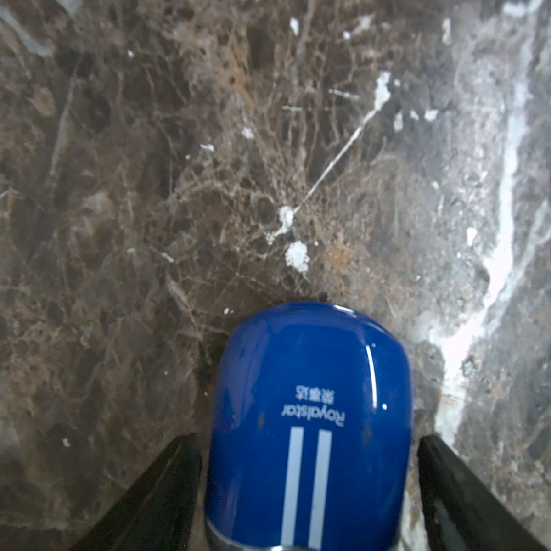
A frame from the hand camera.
What up/down adjustment of the end effector, in its own frame, centers it on the electric shaver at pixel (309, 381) (m)? Roughly is fine.
up by 0.03
